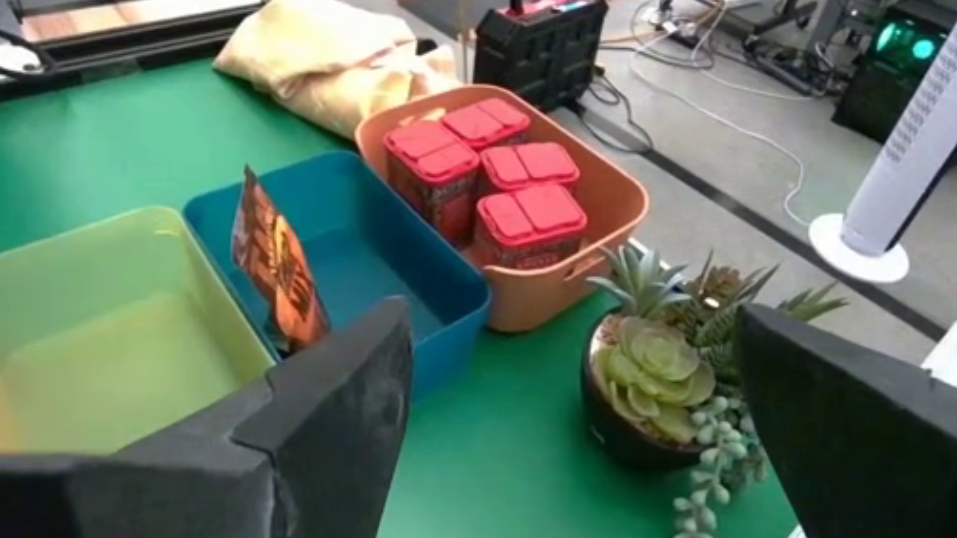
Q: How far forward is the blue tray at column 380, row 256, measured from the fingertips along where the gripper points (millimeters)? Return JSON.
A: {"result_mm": 338}
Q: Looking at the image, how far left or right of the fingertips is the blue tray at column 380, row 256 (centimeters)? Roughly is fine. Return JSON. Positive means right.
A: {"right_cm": -12}
